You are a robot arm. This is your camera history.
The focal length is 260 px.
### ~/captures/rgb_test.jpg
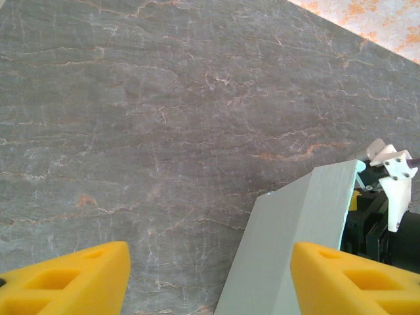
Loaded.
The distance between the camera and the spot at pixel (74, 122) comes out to 12.0 in.
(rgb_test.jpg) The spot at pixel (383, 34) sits 20.3 in from the camera.
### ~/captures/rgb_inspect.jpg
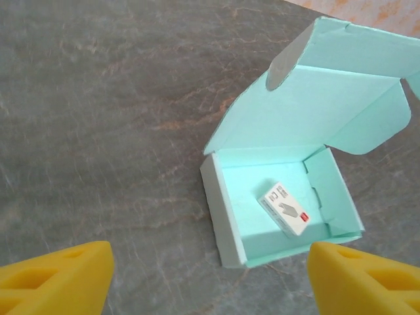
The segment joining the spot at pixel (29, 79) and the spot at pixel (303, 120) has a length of 10.4 in.
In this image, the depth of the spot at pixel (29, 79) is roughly 9.7 in.
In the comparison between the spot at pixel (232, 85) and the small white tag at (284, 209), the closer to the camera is the small white tag at (284, 209).
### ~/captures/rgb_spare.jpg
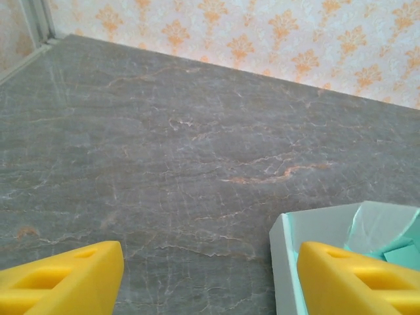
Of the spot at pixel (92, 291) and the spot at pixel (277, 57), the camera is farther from the spot at pixel (277, 57).
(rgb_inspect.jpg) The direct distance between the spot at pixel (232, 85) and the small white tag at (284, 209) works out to 6.9 in.
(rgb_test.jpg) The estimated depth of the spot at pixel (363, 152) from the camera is 9.5 in.
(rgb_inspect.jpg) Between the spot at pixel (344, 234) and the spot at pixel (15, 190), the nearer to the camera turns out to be the spot at pixel (15, 190).
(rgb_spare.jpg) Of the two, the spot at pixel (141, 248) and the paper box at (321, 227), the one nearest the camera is the paper box at (321, 227).
